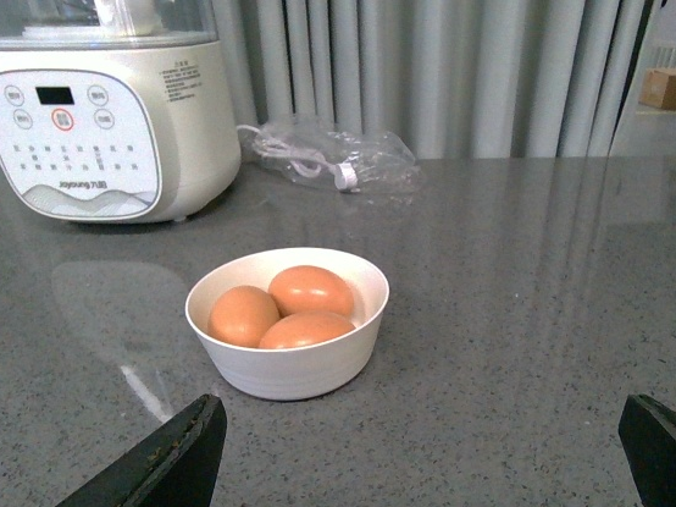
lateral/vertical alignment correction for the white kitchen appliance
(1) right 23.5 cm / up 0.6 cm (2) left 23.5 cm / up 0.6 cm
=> (2)
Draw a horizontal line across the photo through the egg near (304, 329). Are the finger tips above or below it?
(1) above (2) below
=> (2)
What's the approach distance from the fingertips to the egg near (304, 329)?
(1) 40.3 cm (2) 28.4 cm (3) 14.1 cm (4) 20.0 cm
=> (3)
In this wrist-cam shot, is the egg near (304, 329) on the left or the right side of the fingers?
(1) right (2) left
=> (2)
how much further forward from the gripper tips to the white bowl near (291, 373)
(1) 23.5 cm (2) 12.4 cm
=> (2)
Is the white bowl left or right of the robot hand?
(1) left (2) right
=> (1)
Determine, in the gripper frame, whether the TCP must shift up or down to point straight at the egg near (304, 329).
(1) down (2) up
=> (1)
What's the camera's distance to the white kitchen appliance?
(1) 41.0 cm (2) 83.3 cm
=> (1)
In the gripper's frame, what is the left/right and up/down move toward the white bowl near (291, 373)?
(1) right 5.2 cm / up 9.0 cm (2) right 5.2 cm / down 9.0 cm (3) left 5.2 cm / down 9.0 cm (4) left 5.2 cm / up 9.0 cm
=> (3)
